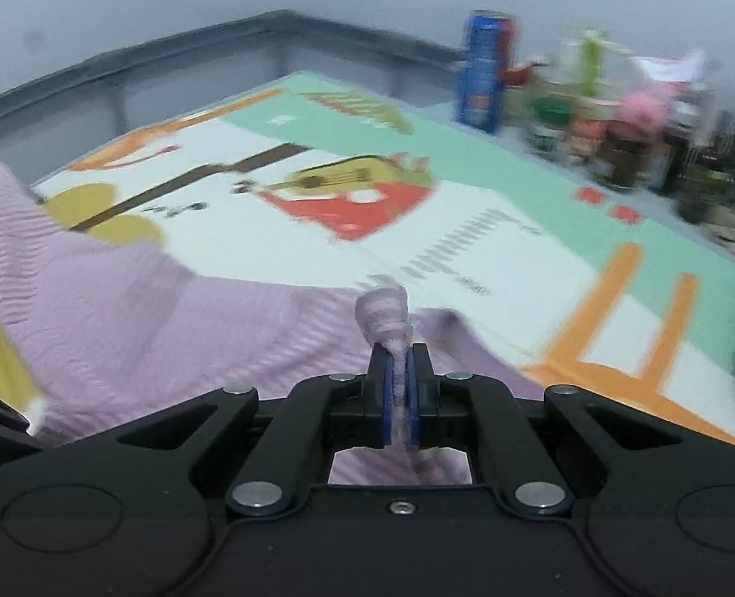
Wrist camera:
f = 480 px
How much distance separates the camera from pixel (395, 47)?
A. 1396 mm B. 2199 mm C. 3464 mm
A
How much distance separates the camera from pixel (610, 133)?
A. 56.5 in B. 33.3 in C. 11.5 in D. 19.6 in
D
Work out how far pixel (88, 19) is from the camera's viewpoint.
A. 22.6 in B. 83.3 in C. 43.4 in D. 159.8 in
C
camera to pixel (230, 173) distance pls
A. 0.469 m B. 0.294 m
A
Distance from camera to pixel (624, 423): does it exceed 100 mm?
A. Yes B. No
B
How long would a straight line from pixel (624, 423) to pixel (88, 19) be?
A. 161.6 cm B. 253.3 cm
A
